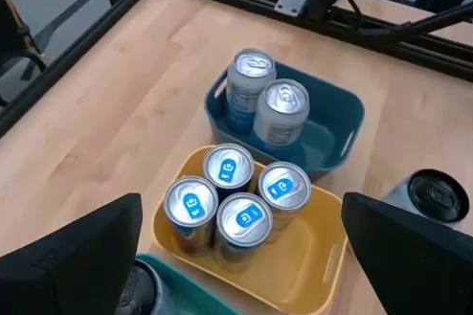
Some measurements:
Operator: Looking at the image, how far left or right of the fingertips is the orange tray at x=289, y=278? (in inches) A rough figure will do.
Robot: Right: 3 inches
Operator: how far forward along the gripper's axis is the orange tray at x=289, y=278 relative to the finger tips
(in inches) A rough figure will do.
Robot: 8 inches
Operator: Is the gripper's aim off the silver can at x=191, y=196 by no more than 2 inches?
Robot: No
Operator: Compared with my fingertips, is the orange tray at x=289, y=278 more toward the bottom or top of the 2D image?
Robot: Bottom
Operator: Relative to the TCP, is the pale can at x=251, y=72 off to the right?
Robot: Yes
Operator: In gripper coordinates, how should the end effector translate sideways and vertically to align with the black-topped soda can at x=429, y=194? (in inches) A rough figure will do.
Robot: Right: 7 inches; down: 3 inches
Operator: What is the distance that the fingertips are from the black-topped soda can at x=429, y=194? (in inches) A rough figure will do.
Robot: 10 inches
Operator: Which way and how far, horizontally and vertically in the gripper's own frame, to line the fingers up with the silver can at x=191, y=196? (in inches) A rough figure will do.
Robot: Left: 1 inch; down: 3 inches
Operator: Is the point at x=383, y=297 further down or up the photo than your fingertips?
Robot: Down
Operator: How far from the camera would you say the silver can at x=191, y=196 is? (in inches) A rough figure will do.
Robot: 12 inches
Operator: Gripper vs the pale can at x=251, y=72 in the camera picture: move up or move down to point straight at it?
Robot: Up
